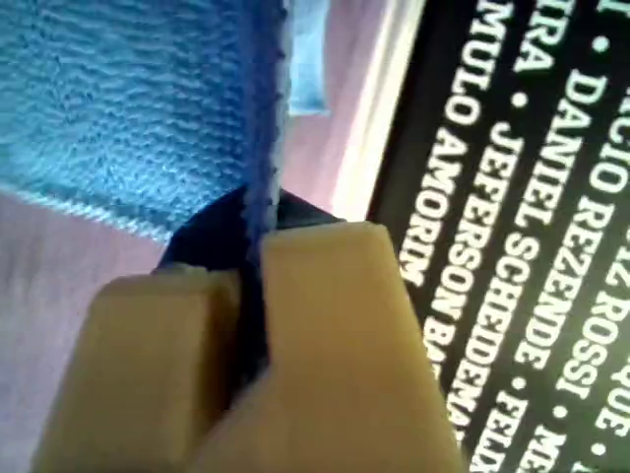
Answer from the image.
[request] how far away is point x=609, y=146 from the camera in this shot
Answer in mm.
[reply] Looks like 404 mm.
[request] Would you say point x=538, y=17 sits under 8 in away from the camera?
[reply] no
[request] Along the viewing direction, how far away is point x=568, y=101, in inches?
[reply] That's 16.0 in.
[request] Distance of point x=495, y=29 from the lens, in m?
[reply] Approximately 0.417 m.
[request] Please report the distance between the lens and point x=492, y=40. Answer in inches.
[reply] It's 16.5 in away.
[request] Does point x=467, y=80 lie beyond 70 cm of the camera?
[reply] no
